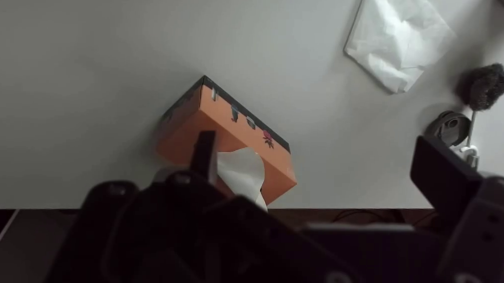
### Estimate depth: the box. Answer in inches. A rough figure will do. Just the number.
23

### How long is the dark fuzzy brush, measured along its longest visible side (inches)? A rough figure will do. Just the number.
4

